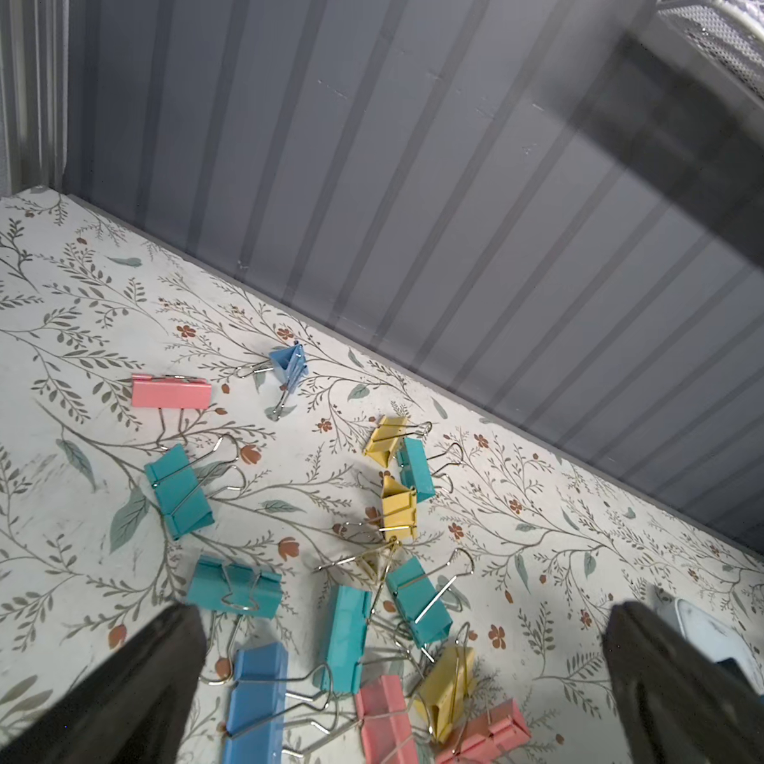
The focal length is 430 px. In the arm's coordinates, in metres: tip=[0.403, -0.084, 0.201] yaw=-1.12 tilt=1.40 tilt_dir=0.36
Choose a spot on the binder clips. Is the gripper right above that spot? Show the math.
Binder clips: pixel (399, 507)
Spot straight below the gripper: below the image
Gap right in the image ≈ 0.074 m
Gap up in the image ≈ 0.151 m
Image right, in the arm's axes = (cos(yaw), sin(yaw)) = (cos(-1.12), sin(-1.12)) = (0.436, -0.900)
Image up, in the arm's axes = (-sin(yaw), cos(yaw)) = (0.900, 0.436)
Move = gap right * image right + gap up * image up = 0.074 * (0.436, -0.900) + 0.151 * (0.900, 0.436) = (0.168, -0.001) m
Goal = tip + move = (0.403, -0.084) + (0.168, -0.001) = (0.571, -0.085) m
Distance to move = sqrt(0.168^2 + (-0.001)^2) = 0.168 m
Lined up (within 0.02 m)? 0.168 >= 0.02, so no
